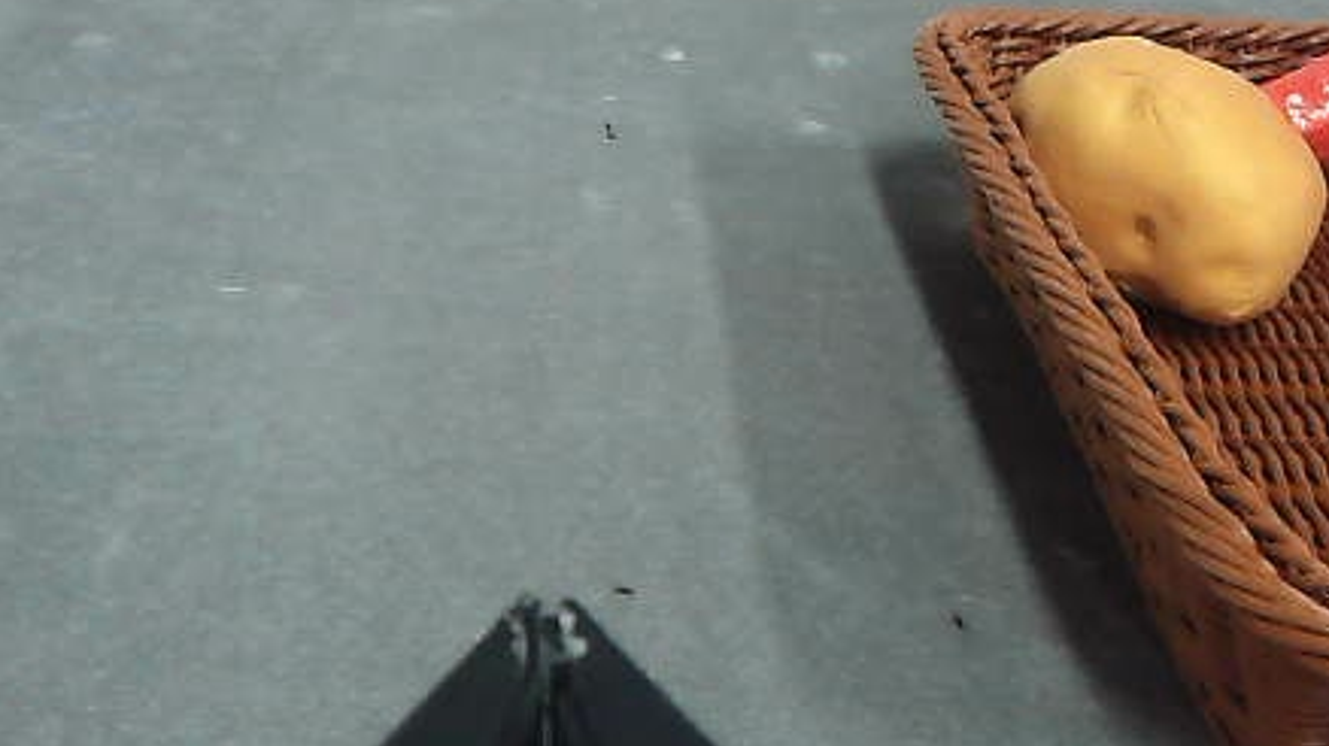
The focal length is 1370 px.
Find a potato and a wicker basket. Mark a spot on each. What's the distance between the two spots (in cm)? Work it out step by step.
Potato: at (1187, 183), depth ≈ 34.8 cm
Wicker basket: at (1291, 459), depth ≈ 33.3 cm
Difference across the image ≈ 7.1 cm
Depth difference = 34.8 − 33.3 = 1.5 cm
Straight-line distance = √(difference across the image² + depth difference²) = √(7.1² + 1.5²) = 7.3 cm
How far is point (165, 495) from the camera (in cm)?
32.0
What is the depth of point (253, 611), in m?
0.291
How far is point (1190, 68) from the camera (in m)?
0.368
